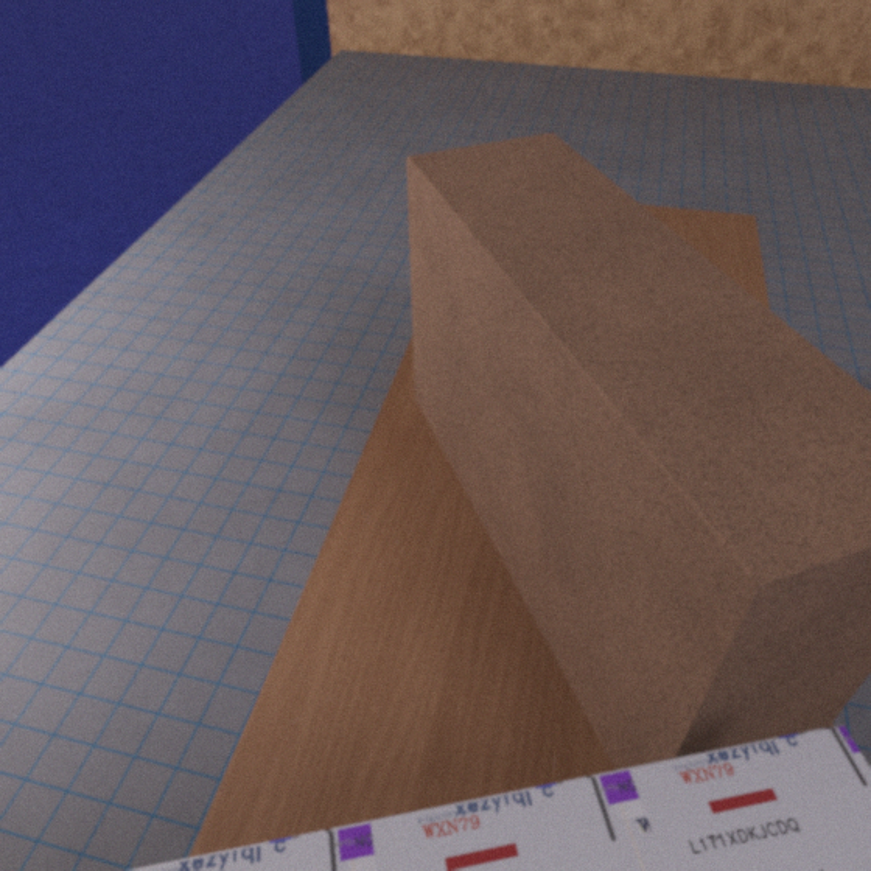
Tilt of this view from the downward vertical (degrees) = 46
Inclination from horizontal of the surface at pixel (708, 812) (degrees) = 0
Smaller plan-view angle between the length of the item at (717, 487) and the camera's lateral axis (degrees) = 70
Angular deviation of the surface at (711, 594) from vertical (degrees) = 0
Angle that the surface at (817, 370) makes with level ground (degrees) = 0
